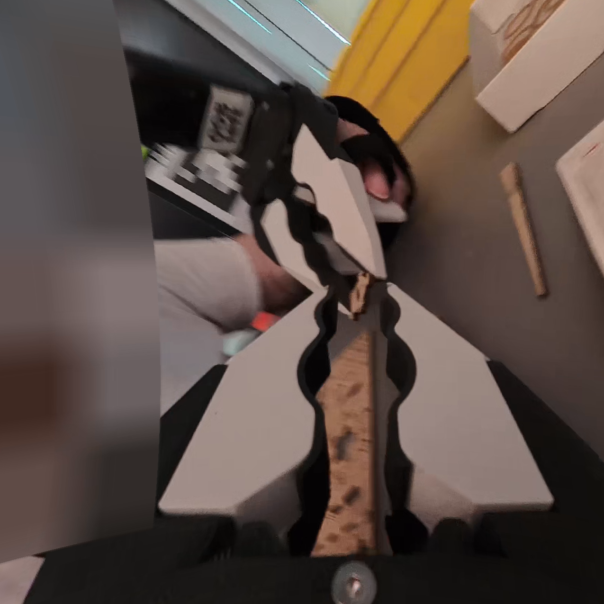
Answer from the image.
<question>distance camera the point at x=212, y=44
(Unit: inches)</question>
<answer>52.2 in</answer>
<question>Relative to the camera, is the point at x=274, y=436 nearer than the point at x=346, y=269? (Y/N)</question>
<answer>Y</answer>
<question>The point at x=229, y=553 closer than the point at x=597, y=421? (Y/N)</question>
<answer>Y</answer>
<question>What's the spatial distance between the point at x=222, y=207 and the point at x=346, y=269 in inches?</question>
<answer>30.8 in</answer>
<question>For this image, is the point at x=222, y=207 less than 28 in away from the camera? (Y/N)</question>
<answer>N</answer>
